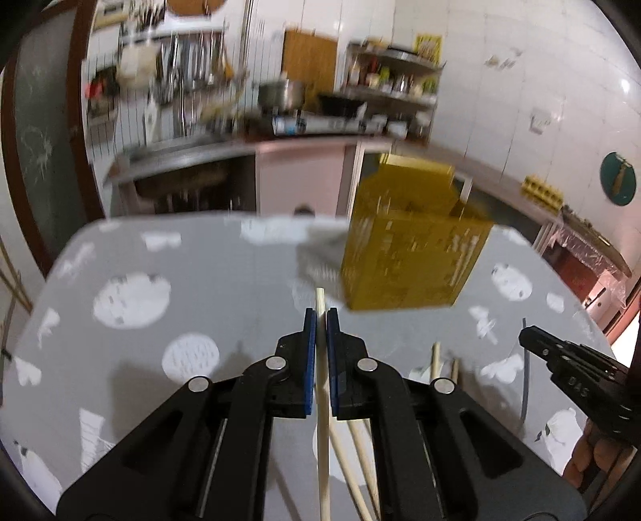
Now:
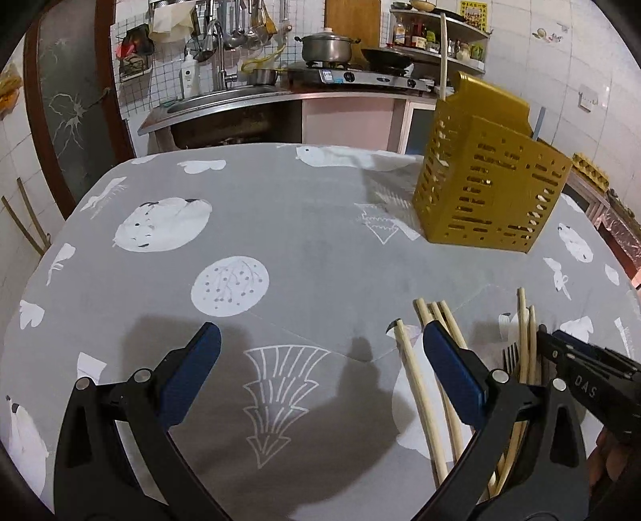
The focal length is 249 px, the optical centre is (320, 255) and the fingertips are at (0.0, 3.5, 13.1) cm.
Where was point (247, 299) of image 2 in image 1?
[204, 369]
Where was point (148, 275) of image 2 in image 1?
[126, 348]
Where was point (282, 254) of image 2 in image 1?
[228, 330]
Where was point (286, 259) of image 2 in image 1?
[231, 336]
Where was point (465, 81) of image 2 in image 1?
[382, 163]
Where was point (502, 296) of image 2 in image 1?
[417, 353]
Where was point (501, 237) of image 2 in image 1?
[421, 298]
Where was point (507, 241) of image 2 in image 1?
[427, 300]
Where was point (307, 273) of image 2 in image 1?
[247, 347]
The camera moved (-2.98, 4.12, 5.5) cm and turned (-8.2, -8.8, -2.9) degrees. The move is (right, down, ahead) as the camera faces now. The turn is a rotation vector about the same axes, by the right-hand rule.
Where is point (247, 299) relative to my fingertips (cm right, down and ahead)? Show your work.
In image 1: (204, 369)
Lens distortion: too large to triangulate
Depth ≈ 17.1 cm
Right of the camera ≈ -5.3 cm
Down from the camera ≈ 3.2 cm
From the fingertips = (right, down, depth) − fingertips = (-5.3, 3.2, 17.1) − (0.0, 3.5, 13.1) = (-5.3, -0.3, 4.0) cm
Would the fingertips close on that exact spot? no
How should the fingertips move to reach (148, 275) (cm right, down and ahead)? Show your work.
In image 1: (126, 348)
Lens distortion: too large to triangulate
Depth ≈ 17.6 cm
Right of the camera ≈ -14.9 cm
Down from the camera ≈ 1.8 cm
From the fingertips = (right, down, depth) − fingertips = (-14.9, 1.8, 17.6) − (0.0, 3.5, 13.1) = (-14.9, -1.7, 4.5) cm
Would the fingertips close on that exact spot? no
